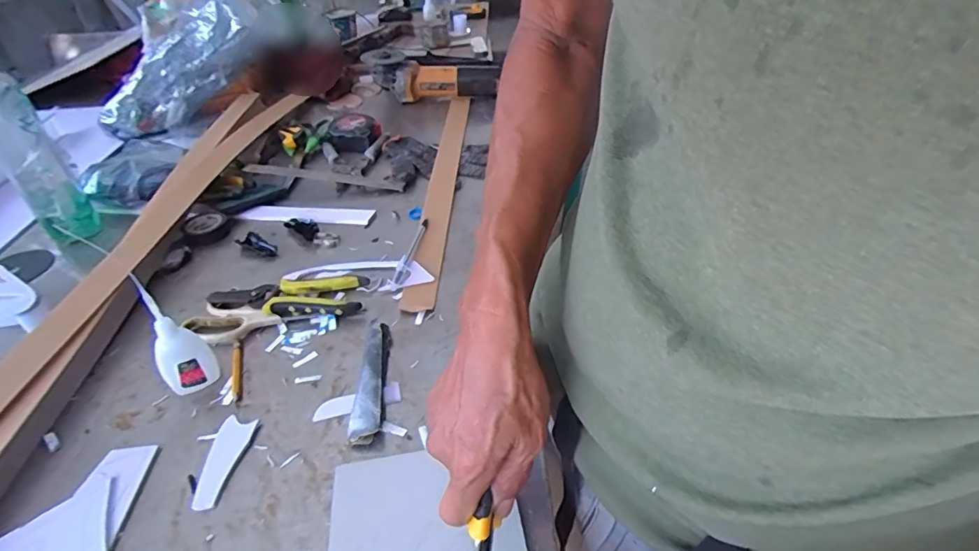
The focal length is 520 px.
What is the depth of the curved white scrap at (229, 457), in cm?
43.2
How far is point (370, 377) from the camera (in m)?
0.474
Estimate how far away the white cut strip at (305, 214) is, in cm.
73.1
